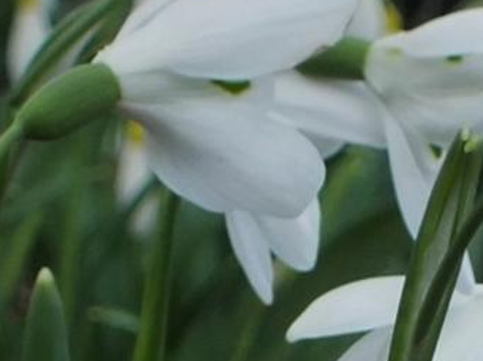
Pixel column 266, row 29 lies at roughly 263 millimetres from the camera.
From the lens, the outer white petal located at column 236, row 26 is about 264 millimetres away.
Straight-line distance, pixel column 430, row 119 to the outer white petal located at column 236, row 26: 31 millimetres.
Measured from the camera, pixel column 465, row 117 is 283 millimetres away.
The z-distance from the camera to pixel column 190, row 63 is 265 millimetres.
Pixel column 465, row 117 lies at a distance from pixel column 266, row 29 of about 30 millimetres.
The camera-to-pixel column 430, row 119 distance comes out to 285 millimetres.
